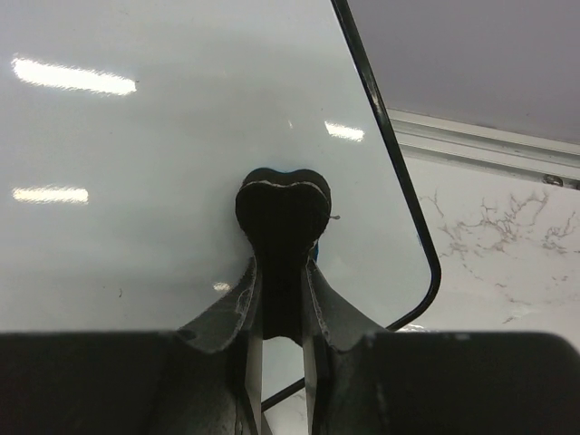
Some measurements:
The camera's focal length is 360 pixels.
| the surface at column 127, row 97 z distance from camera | 13.2 cm. |
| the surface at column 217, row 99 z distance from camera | 13.9 cm. |
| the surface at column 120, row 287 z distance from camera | 15.4 cm. |
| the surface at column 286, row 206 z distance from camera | 12.9 cm. |
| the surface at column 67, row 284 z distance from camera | 14.8 cm. |
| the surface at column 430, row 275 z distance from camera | 18.7 cm. |
